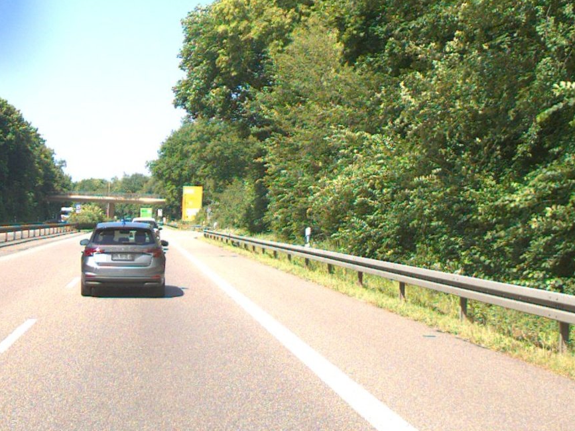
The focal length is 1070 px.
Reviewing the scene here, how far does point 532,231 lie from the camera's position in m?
17.2

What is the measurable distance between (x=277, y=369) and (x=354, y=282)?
13.9m

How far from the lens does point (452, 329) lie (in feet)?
50.9

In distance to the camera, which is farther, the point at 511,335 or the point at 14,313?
the point at 14,313

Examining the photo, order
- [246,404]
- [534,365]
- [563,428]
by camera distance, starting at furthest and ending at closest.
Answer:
1. [534,365]
2. [246,404]
3. [563,428]

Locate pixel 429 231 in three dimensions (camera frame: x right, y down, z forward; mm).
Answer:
(3227, 343, 24988)

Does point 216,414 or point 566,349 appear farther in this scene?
point 566,349

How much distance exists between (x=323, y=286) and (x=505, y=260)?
5.69m

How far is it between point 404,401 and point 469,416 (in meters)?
0.74

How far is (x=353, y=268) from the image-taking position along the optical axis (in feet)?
92.3

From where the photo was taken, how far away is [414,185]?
82.0 ft

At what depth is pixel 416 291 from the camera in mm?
21120

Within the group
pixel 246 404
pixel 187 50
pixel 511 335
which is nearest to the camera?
pixel 246 404

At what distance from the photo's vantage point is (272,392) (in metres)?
9.55

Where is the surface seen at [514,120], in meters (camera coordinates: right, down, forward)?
(3.59, -1.44, 17.47)

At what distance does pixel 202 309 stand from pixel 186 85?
3767 centimetres

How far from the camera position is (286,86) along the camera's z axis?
143 ft

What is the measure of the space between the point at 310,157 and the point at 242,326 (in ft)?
77.4

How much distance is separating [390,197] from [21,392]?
1933 centimetres

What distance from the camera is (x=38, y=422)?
802cm

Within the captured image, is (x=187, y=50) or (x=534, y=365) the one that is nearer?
(x=534, y=365)

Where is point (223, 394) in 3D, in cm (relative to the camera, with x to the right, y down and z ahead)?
(-58, 152, 953)

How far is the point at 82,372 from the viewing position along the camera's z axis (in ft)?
34.5
